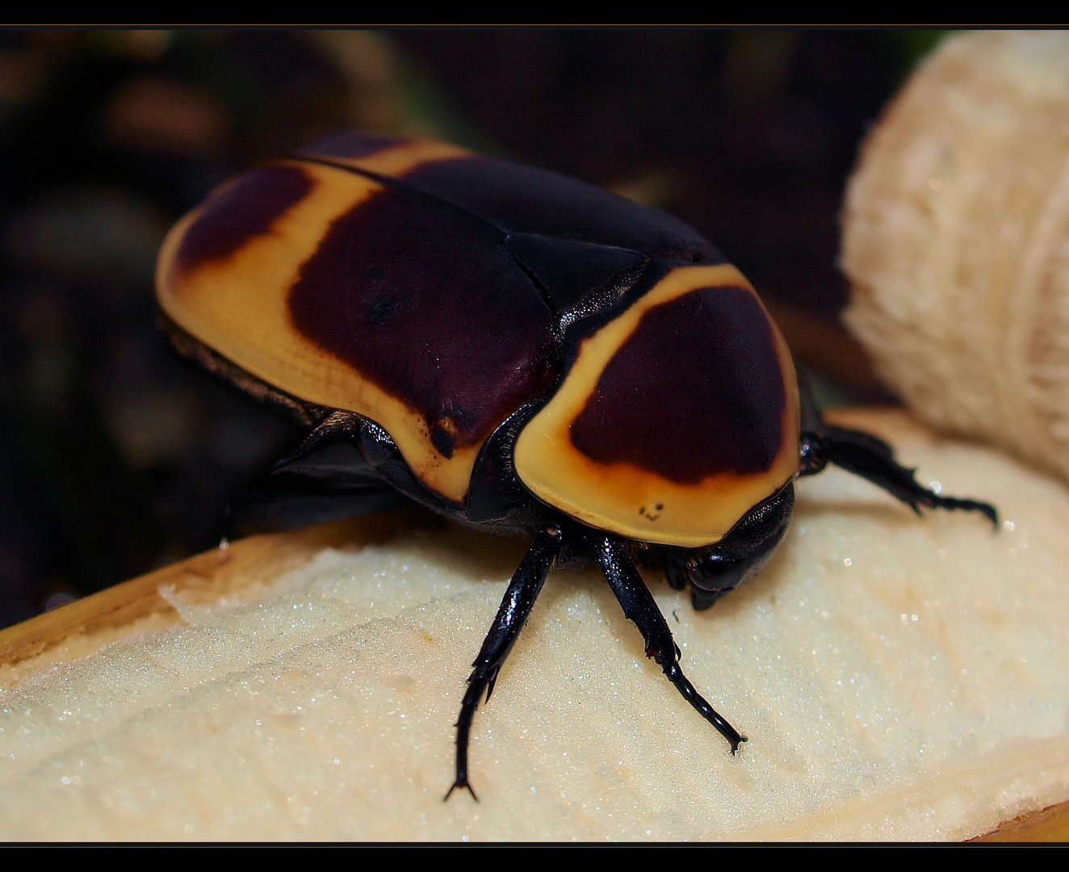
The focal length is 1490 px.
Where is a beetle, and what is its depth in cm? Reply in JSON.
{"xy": [509, 370], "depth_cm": 4.3}
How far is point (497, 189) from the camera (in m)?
0.048
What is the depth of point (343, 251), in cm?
4.7
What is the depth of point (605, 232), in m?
0.046
